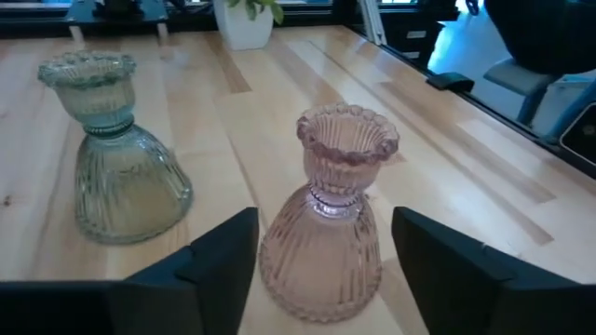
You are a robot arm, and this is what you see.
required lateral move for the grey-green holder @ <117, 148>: left
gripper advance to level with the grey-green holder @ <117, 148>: 6.0cm
